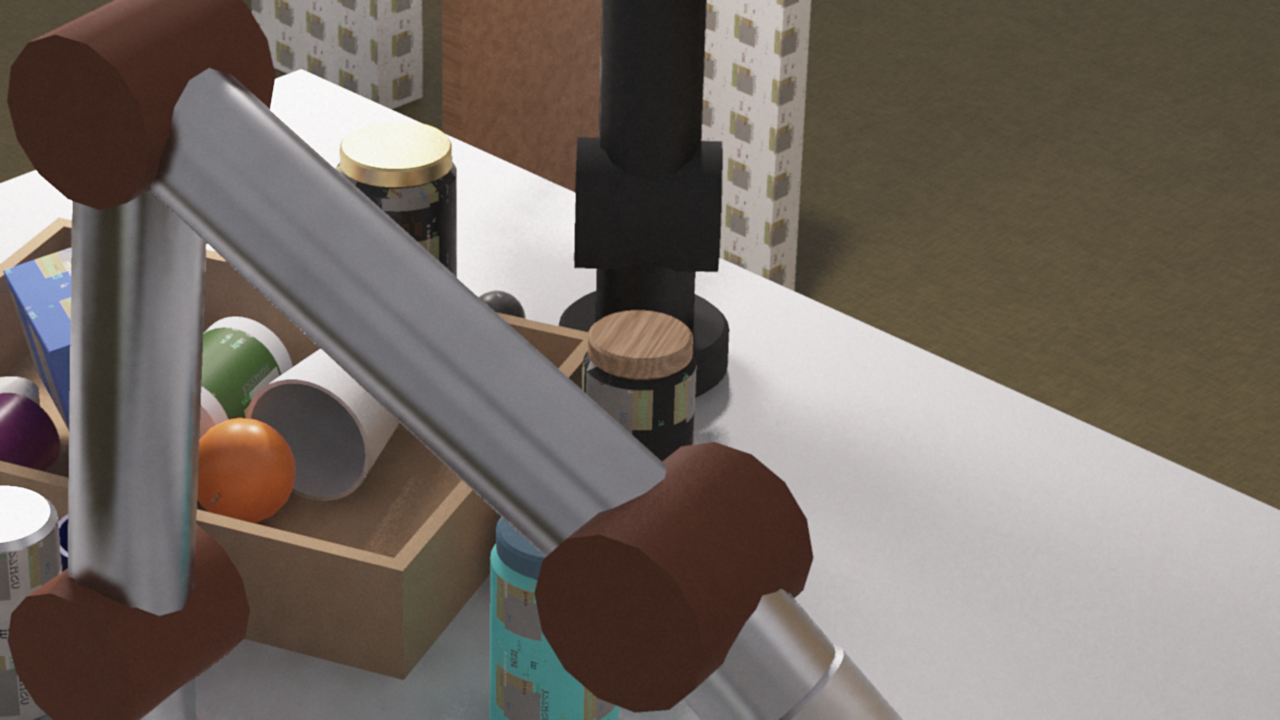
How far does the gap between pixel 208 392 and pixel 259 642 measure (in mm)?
196

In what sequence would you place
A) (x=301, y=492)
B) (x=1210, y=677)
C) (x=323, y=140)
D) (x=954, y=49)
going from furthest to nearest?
(x=954, y=49)
(x=323, y=140)
(x=301, y=492)
(x=1210, y=677)

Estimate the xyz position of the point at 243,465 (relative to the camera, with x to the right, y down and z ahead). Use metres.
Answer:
(-0.240, 0.064, 1.957)

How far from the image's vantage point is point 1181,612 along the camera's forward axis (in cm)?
194.5

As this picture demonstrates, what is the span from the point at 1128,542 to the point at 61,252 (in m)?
0.702

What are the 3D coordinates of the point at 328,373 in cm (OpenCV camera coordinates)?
(-19.2, 0.8, 199.6)

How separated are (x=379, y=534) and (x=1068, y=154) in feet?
8.269

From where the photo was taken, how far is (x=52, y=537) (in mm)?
1775

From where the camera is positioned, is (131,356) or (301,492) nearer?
(131,356)

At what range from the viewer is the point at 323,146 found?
8.108 ft

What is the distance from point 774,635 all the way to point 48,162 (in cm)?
41.1

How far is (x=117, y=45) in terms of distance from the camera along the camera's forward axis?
1.463m

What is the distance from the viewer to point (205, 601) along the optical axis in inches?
65.64

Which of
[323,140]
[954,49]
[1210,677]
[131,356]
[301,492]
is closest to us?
[131,356]

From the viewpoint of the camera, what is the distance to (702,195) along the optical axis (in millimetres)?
2085

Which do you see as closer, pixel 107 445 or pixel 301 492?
pixel 107 445

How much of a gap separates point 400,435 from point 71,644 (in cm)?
48.4

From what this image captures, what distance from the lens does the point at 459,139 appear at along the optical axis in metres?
3.704

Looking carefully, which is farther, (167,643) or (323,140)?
(323,140)

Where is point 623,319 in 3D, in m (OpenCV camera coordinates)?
(-0.010, -0.025, 2.008)

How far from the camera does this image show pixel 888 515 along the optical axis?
6.665ft

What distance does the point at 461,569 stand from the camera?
6.277 ft

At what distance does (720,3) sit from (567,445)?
240.8 cm
